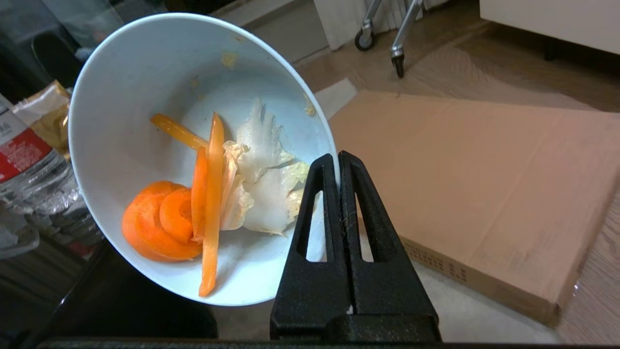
ok so the scraps at (204, 204) and pixel (592, 264), which one is further away from the camera in this shot
Answer:
I'd go with pixel (592, 264).
So how far is pixel (559, 46) from the scraps at (204, 204)? In inches, please. A rough figure will do.
Answer:
Around 48 inches, point to point.
Which is nearest the camera out of pixel (217, 150) and pixel (559, 46)?
Answer:
I'd say pixel (217, 150).
What is the distance between the camera and pixel (547, 154)? In inches, please. A rough figure will do.
Answer:
Roughly 24 inches.
